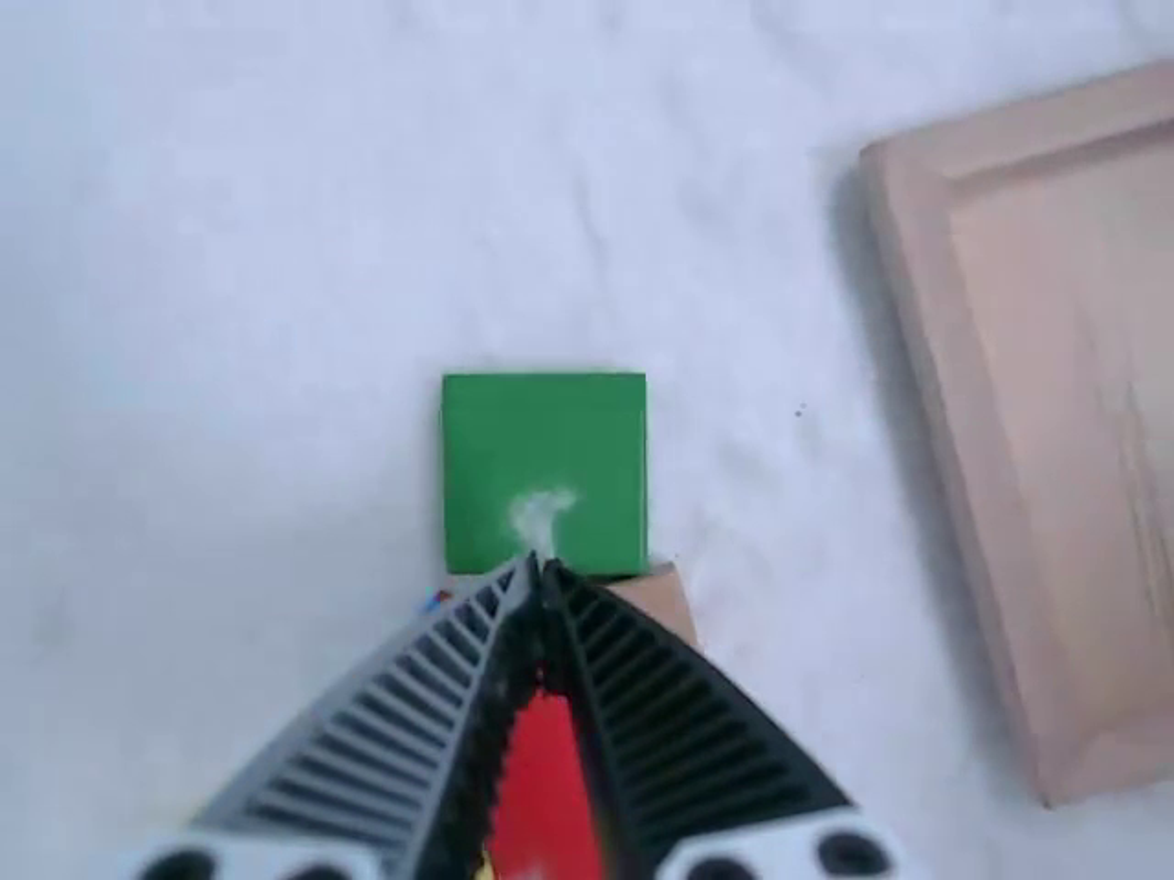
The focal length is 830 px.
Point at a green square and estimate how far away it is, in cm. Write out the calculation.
Position in the image: (527, 435)
Edges: (444, 474), (644, 474)
Size in pixels = 644 - 444 = 200 px
Actual size ≈ 3.4 cm
Depth = focal length · actual size / size in pixels = 830 · 3.4 / 200 = 14.1 cm
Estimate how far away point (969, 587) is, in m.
0.148
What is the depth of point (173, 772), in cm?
15.5
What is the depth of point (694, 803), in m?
0.081
